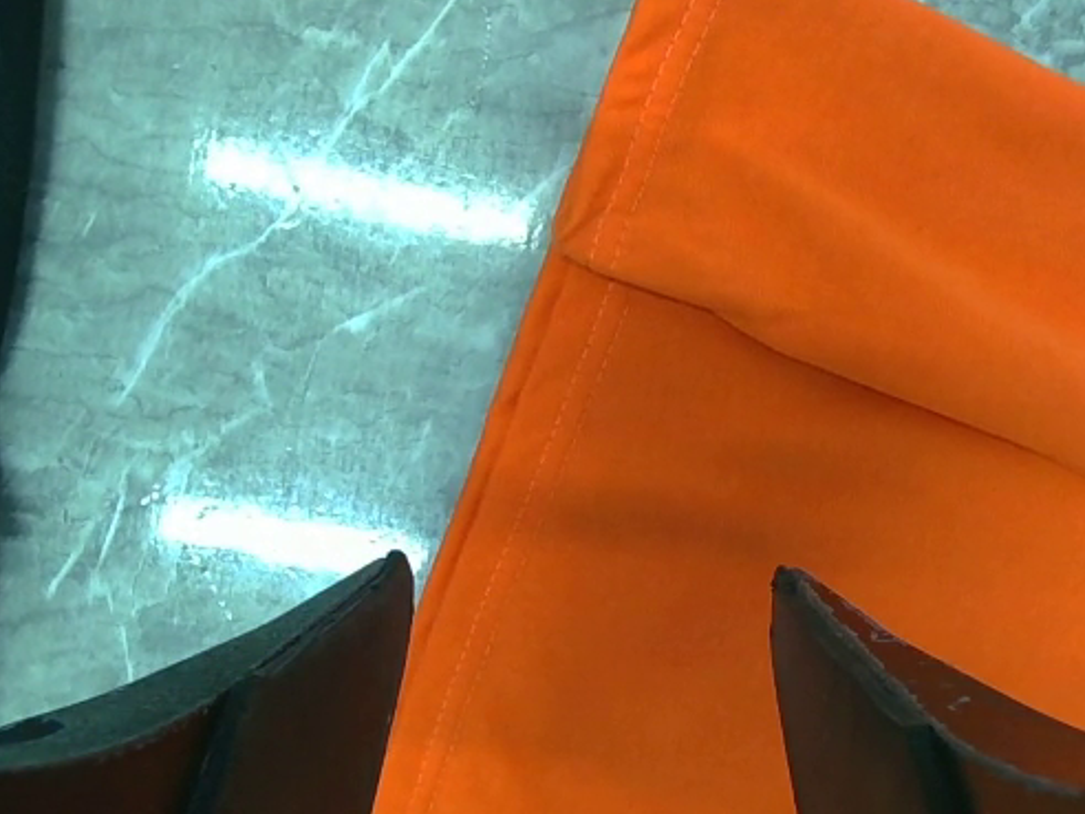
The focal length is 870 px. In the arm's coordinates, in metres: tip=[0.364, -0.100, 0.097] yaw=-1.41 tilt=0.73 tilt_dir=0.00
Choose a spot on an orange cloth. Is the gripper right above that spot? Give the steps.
Orange cloth: pixel (898, 318)
Where the gripper would land: (560, 496)
Error right in the picture ≈ 0.086 m
Error up in the picture ≈ 0.047 m
Picture right, in the arm's axes = (cos(yaw), sin(yaw)) = (cos(-1.41), sin(-1.41)) = (0.160, -0.987)
Picture up, in the arm's axes = (-sin(yaw), cos(yaw)) = (0.987, 0.160)
Move = error right * picture right + error up * picture up = 0.086 * (0.160, -0.987) + 0.047 * (0.987, 0.160) = (0.060, -0.077) m
New position = tip + move = (0.364, -0.100) + (0.060, -0.077) = (0.424, -0.177) m
Distance to move = sqrt(0.060^2 + (-0.077)^2) = 0.098 m
Lined up (within 0.02 m)? 0.098 >= 0.02, so no
